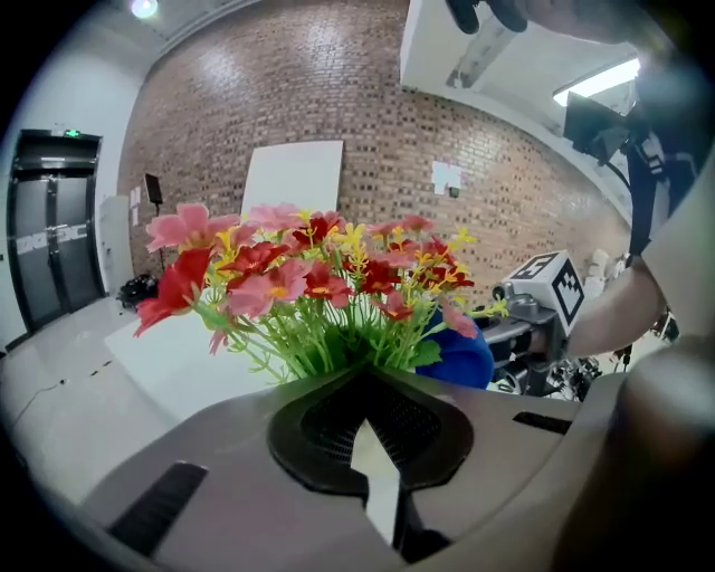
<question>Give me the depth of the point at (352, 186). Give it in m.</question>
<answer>approximately 1.41 meters</answer>
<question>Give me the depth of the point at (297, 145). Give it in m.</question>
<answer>approximately 1.23 meters</answer>
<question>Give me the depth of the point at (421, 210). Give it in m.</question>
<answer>approximately 1.46 meters</answer>
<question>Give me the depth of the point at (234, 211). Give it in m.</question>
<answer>approximately 1.45 meters</answer>
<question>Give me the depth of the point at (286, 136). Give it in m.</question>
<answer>approximately 1.24 meters</answer>
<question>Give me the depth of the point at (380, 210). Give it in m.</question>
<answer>approximately 1.47 meters</answer>
